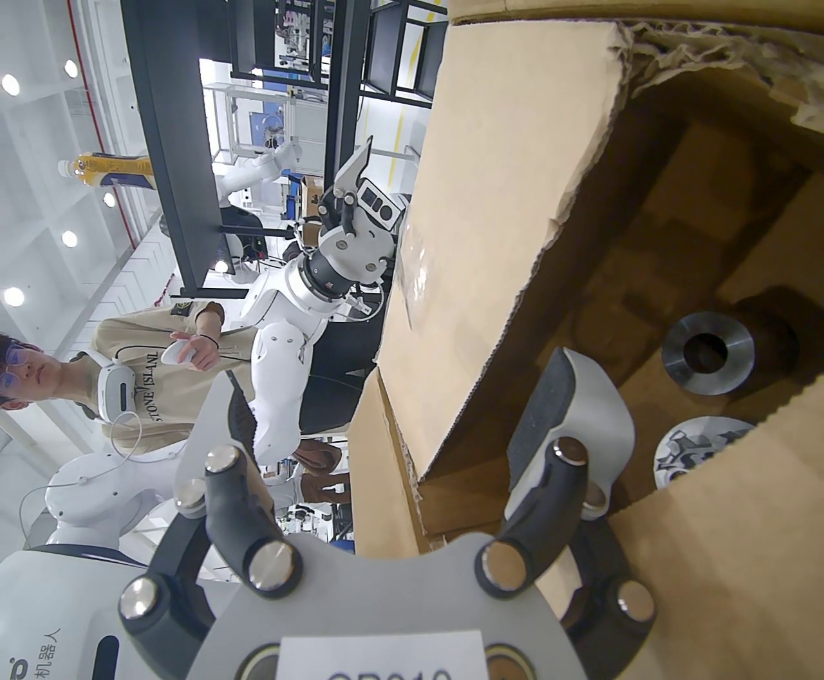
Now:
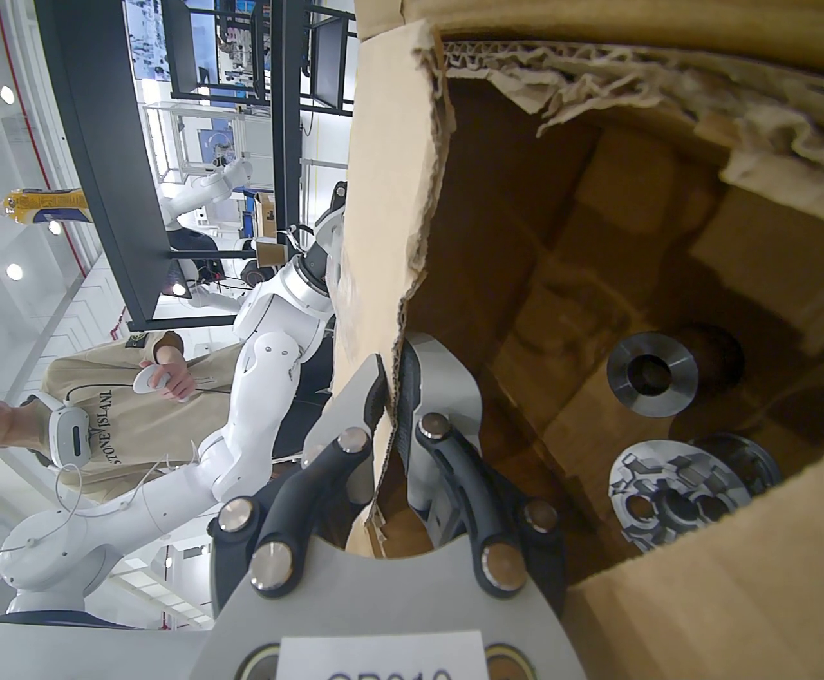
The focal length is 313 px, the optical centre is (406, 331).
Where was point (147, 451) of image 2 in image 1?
[187, 411]
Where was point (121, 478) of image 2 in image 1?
[160, 436]
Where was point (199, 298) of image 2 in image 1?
[242, 275]
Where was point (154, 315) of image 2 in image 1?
[204, 284]
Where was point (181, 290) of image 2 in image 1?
[225, 267]
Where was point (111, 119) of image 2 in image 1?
[178, 92]
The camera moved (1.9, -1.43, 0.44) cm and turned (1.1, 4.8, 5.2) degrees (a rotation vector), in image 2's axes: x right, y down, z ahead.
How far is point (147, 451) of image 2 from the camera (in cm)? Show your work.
In image 1: (187, 411)
Lens distortion: too large to triangulate
Depth: about 68.7 cm
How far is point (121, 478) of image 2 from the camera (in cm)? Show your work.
In image 1: (160, 436)
Lens distortion: too large to triangulate
Depth: about 67.4 cm
